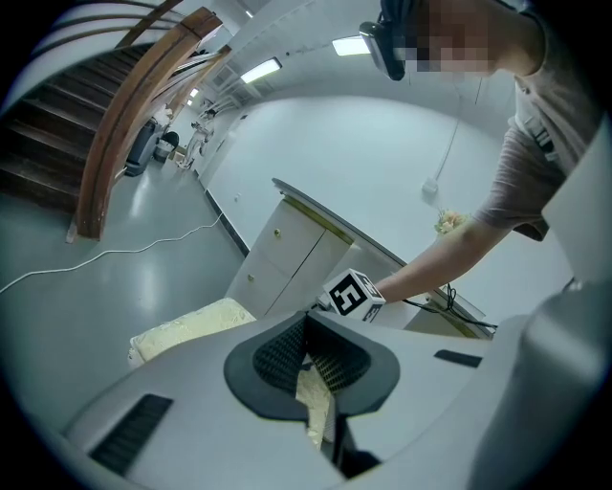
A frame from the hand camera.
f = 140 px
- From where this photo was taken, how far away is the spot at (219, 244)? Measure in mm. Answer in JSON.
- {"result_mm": 1285}
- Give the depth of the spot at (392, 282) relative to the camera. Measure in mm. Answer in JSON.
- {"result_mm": 268}
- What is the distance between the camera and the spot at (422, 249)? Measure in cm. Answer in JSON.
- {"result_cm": 72.5}
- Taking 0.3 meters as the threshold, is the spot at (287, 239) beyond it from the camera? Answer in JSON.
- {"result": true}
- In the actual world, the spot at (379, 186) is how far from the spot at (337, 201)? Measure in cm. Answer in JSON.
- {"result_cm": 32.1}
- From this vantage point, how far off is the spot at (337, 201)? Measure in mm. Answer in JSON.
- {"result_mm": 1043}
